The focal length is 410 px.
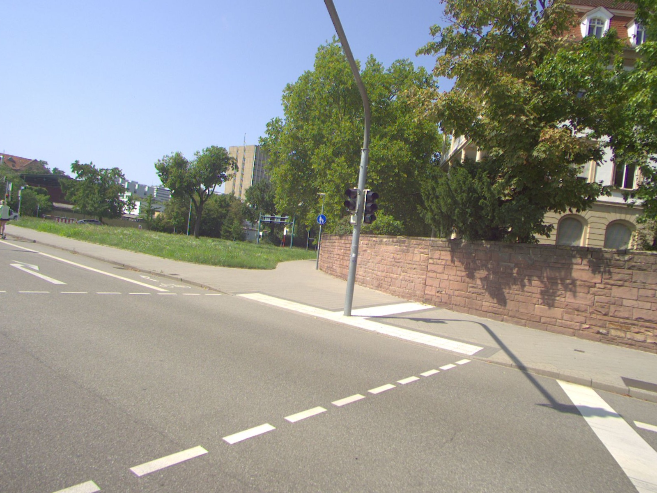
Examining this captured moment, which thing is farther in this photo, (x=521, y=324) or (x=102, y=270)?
(x=102, y=270)

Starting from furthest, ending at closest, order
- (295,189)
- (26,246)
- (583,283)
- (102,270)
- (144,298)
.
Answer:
1. (295,189)
2. (26,246)
3. (102,270)
4. (583,283)
5. (144,298)

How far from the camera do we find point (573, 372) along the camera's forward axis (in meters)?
6.88

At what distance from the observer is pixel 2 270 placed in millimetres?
10640

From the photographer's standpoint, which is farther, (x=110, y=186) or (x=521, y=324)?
(x=110, y=186)

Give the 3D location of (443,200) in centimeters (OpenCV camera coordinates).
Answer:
(339, -131, 1183)

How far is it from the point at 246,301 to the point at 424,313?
527 cm

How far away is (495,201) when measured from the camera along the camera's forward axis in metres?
11.1

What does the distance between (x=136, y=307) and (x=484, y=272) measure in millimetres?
9796

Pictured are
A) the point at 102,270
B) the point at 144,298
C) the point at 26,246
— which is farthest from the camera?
the point at 26,246

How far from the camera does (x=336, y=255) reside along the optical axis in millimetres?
21570

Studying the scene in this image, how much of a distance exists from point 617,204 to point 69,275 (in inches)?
1133

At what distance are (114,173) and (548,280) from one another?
84128 millimetres

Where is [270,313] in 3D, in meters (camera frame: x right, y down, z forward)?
(-1.35, 1.51, 9.52)

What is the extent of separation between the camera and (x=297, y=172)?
33828mm

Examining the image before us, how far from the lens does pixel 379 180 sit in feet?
90.9

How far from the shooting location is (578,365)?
292 inches

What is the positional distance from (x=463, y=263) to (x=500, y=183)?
2.85 metres

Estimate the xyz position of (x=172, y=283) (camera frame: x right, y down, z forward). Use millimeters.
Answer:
(-4847, 1115, 12777)

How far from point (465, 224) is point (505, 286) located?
10.3 ft

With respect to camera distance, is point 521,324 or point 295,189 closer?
point 521,324

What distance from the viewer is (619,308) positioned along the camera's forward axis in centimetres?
984

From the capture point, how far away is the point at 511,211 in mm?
10974
